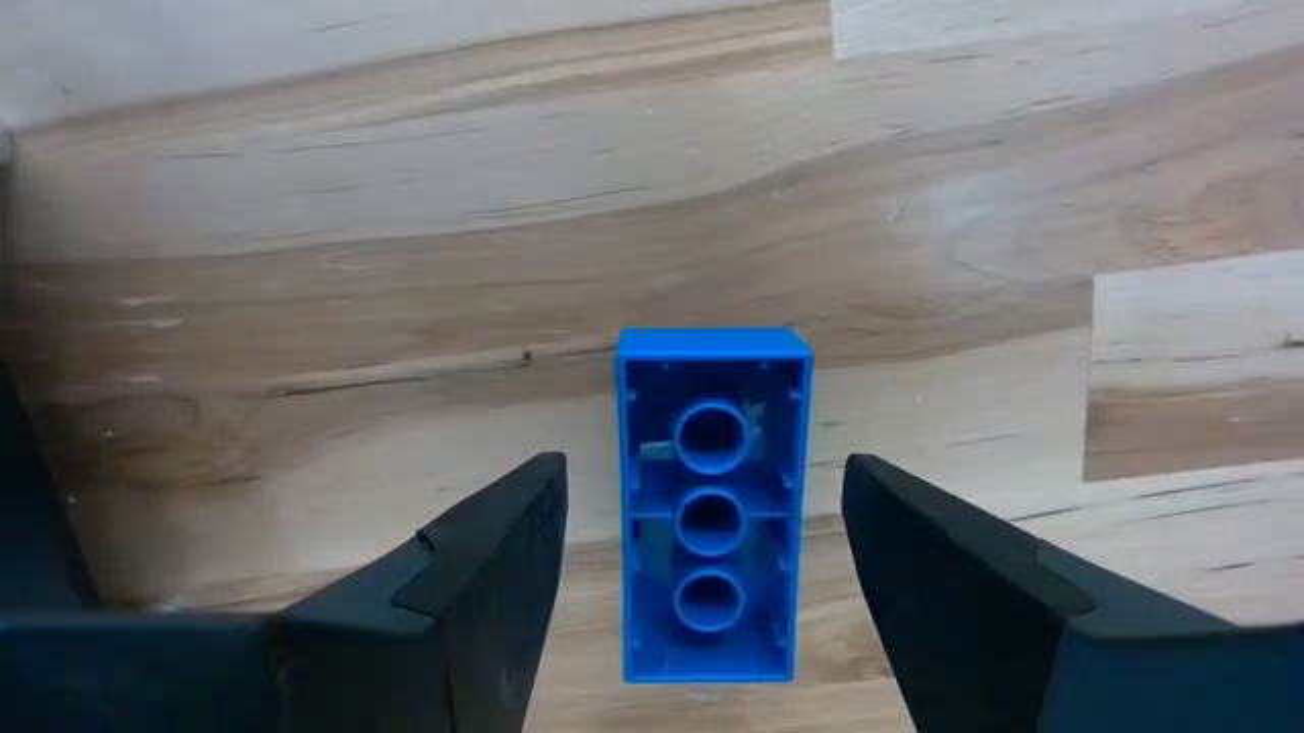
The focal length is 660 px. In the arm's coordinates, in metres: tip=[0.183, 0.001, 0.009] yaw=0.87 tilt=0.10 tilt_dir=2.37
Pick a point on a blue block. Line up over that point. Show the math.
Blue block: at (714, 383)
Going straight down, the gripper lands at: (715, 479)
Gap right in the picture: about 0.000 m
Gap up in the picture: about 0.017 m
Picture right, in the arm's axes = (cos(yaw), sin(yaw)) = (cos(0.87), sin(0.87)) = (0.645, 0.764)
Picture up, in the arm's axes = (-sin(yaw), cos(yaw)) = (-0.764, 0.645)
Move = gap right * picture right + gap up * picture up = 0.000 * (0.645, 0.764) + 0.017 * (-0.764, 0.645) = (-0.013, 0.011) m
Goal = tip + move = (0.183, 0.001) + (-0.013, 0.011) = (0.170, 0.012) m
Distance to move = sqrt((-0.013)^2 + 0.011^2) = 0.017 m
Lined up before moving (within 0.02 m)? 0.017 < 0.02, so yes
